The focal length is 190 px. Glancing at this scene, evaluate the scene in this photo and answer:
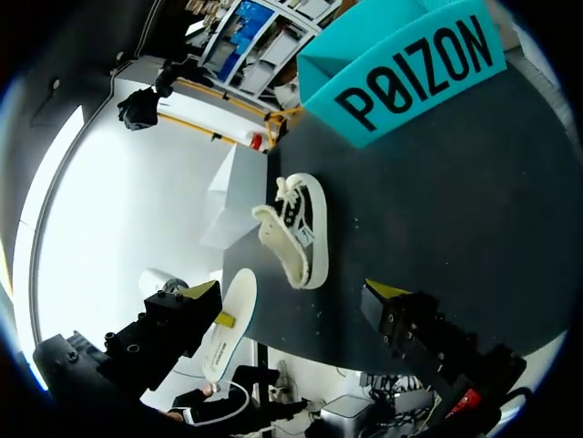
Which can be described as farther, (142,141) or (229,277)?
(142,141)

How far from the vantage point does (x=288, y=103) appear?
2.22 metres

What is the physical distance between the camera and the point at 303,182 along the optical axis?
1.350 feet

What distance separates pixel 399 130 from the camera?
287 mm

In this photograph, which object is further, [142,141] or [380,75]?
[142,141]

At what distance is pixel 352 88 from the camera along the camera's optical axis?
233mm

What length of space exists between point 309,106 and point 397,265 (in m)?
0.28

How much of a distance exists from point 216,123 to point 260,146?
0.67 m

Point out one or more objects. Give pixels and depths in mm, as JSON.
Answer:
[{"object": "shoe", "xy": [297, 228], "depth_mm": 353}, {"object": "teal shoebox", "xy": [409, 78], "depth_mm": 192}, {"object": "insole", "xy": [239, 297], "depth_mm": 329}]

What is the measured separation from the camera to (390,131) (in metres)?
0.30

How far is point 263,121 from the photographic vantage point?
7.283ft

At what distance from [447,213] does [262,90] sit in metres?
2.43

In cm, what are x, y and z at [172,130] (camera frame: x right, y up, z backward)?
(-133.4, 96.4, -170.3)

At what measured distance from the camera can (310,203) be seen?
39.5 centimetres

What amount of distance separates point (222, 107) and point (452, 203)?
2386mm

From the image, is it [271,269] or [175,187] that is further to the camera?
[175,187]

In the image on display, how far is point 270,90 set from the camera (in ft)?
7.38

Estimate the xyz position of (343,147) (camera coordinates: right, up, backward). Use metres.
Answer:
(0.118, 0.154, -0.403)
